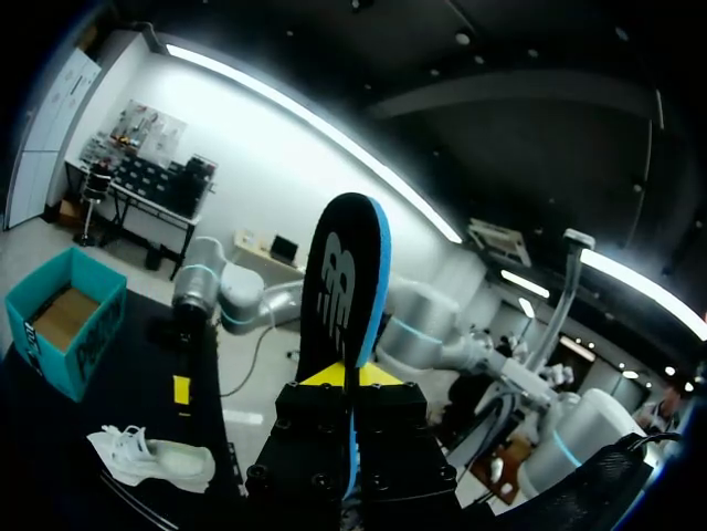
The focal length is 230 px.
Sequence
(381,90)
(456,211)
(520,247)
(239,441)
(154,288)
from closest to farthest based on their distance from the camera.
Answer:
(239,441) < (154,288) < (381,90) < (520,247) < (456,211)

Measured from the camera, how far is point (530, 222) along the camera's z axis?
2790 millimetres

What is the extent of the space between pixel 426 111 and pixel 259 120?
2183 millimetres

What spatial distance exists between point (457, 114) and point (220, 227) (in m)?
3.313

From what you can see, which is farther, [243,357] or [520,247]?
[520,247]

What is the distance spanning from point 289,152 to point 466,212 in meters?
3.415

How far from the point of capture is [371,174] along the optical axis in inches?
134.29

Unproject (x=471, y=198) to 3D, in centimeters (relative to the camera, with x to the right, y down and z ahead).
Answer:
(226.5, -141.4, 397.6)

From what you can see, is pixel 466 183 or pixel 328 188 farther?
pixel 466 183

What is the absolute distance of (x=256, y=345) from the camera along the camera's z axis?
2.075m

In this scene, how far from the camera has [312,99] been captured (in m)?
2.356

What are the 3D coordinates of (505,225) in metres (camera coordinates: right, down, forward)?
(2.426, -0.745, 3.139)

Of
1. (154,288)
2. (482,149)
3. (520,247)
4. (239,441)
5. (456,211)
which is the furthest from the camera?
(456,211)

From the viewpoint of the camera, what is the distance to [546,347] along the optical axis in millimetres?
545

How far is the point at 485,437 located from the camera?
0.473 metres

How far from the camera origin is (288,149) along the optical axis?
8.846ft

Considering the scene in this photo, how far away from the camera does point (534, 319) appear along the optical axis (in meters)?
5.286

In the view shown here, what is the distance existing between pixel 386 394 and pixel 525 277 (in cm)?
550.5

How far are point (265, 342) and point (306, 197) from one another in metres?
1.951

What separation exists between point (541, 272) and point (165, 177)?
601.5cm

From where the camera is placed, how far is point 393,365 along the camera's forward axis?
41.9 centimetres

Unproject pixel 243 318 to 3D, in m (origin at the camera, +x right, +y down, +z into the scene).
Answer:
(-0.244, 0.102, 0.467)

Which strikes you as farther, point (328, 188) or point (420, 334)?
point (328, 188)
